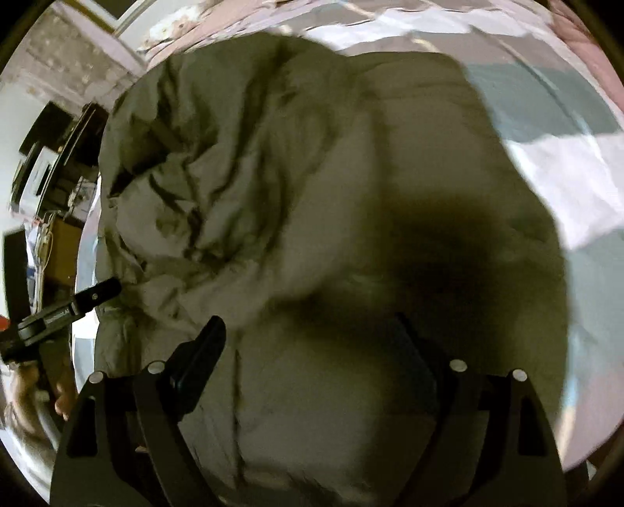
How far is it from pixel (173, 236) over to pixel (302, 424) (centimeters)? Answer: 18.8cm
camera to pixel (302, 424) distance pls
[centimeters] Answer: 15.3cm
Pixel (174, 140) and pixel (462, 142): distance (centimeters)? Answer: 25.2cm
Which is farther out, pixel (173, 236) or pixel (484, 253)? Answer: pixel (173, 236)
